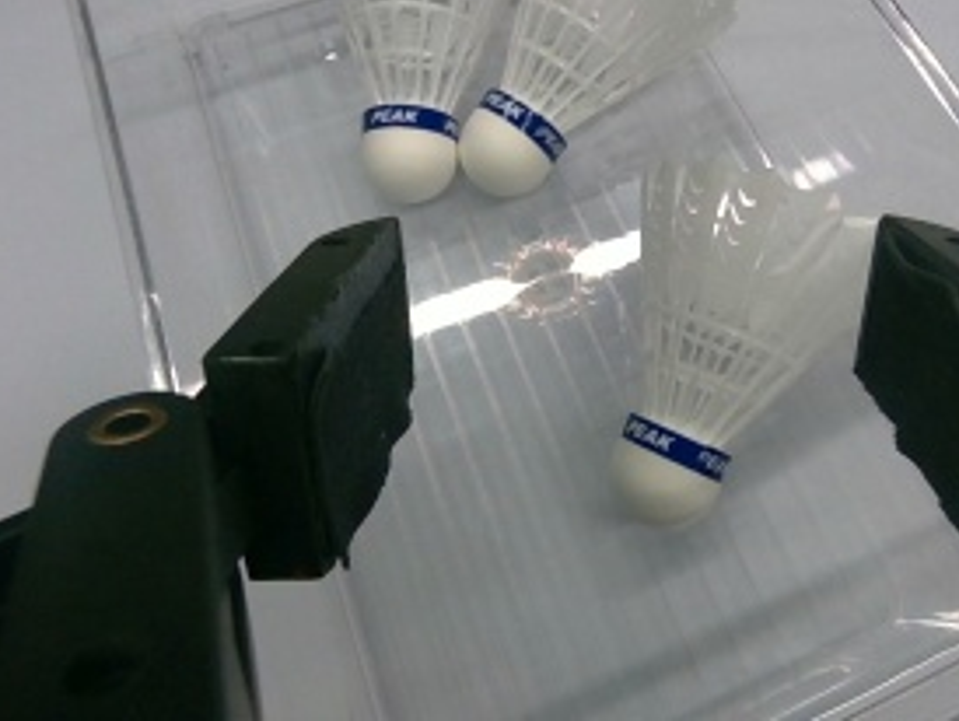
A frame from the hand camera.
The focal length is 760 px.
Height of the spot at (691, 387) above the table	3.7 cm
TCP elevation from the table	9.0 cm
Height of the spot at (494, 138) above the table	2.9 cm
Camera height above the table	19.4 cm
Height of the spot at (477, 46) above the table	3.6 cm
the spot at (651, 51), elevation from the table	3.6 cm
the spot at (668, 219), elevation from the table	4.9 cm
